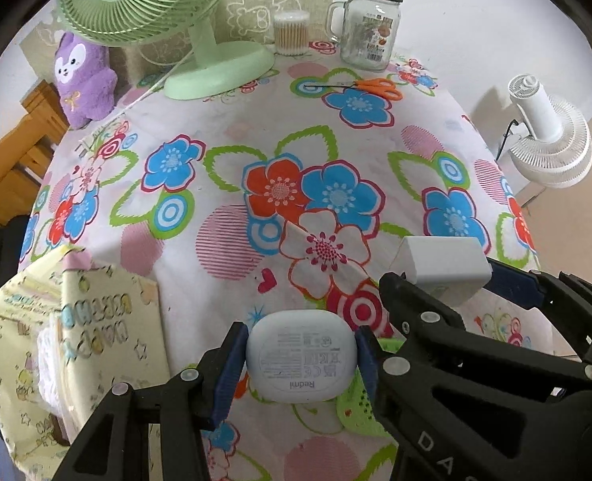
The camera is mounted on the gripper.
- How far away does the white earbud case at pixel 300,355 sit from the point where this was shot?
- About 9.7 cm
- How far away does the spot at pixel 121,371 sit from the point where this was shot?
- About 9.0 cm
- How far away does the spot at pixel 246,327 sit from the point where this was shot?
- About 10.8 cm
